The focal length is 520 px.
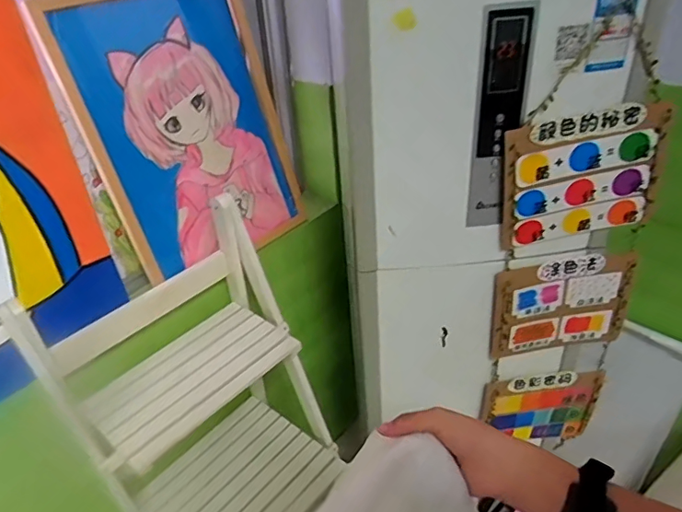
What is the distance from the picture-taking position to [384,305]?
1.084 m

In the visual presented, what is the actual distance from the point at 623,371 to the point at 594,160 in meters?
0.951

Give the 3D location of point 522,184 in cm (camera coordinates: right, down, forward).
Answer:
(33.4, -13.1, 96.0)

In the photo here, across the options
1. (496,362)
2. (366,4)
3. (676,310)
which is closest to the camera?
(366,4)

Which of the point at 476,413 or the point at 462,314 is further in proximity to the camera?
the point at 476,413

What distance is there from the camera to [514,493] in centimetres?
45.7

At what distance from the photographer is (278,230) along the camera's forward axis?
1.248 meters

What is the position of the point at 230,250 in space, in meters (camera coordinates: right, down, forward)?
(-0.224, -0.012, 1.053)

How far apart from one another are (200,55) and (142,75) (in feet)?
0.470

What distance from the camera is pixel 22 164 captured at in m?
0.774

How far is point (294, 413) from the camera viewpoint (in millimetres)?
1255

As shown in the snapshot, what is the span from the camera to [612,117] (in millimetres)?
964

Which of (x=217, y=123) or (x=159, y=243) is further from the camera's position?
(x=217, y=123)

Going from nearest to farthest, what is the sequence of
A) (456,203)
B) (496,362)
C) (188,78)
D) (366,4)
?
(366,4), (456,203), (188,78), (496,362)

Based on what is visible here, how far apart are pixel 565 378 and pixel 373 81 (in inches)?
35.74

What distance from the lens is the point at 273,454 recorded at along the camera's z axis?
1.194 meters

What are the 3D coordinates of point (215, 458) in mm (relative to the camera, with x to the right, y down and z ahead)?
(-284, 457, 1174)

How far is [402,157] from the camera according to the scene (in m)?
0.900

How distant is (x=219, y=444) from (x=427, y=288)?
606 mm

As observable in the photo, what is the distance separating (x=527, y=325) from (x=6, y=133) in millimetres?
1041

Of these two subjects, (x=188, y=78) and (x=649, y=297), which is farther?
(x=649, y=297)

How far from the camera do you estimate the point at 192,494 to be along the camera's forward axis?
1.082 metres

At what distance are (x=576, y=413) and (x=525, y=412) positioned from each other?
17.3cm
